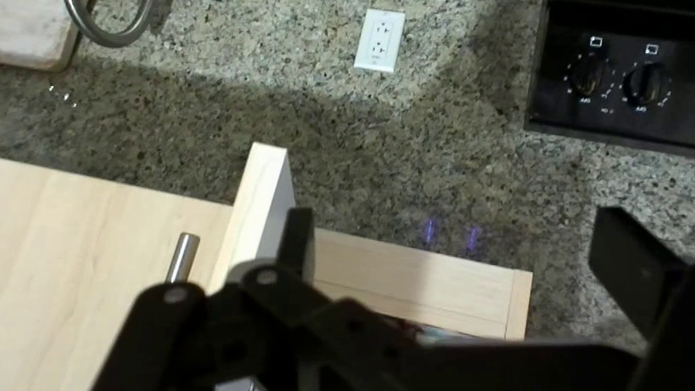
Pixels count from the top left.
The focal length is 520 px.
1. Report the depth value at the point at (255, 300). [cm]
11cm
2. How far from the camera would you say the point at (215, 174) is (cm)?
85cm
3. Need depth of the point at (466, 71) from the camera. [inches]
33in
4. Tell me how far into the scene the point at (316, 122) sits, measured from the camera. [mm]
848mm
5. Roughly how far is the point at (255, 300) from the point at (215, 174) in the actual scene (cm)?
77cm
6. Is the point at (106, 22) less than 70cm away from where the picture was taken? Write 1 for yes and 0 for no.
0
